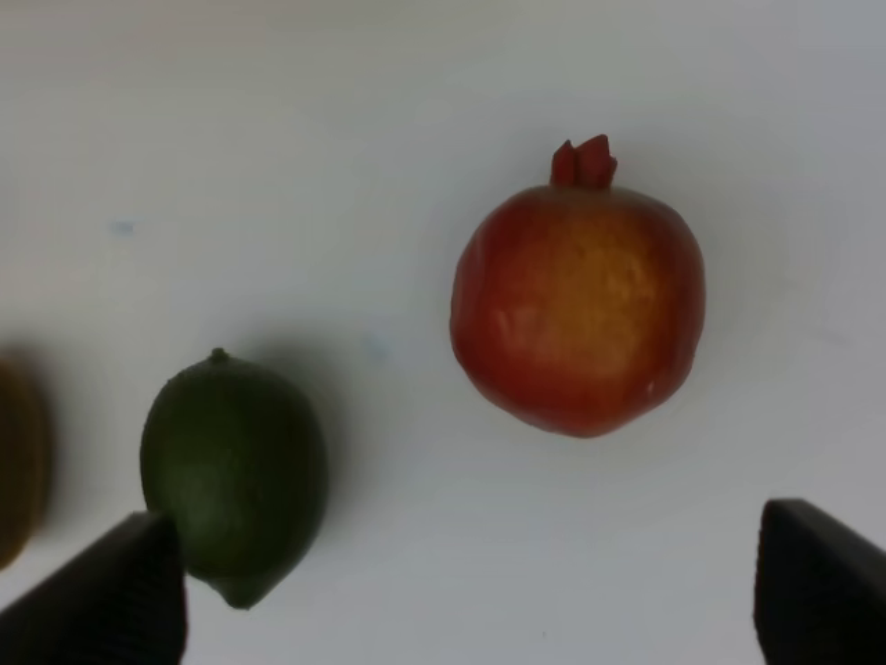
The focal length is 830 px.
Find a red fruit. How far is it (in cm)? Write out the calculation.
Position in the image: (577, 313)
Opposite edges: (484, 396), (676, 212)
Apparent size = √((676 − 484)² + (396 − 212)²) = 266 px
Actual size ≈ 8.0 cm
Distance = focal length × actual size ÷ apparent size = 830 × 8.0 ÷ 266 = 25.0 cm
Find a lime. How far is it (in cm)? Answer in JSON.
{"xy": [234, 473], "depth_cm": 25.7}
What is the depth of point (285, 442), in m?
0.264
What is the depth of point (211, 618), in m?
0.314
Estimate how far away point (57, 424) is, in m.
0.324
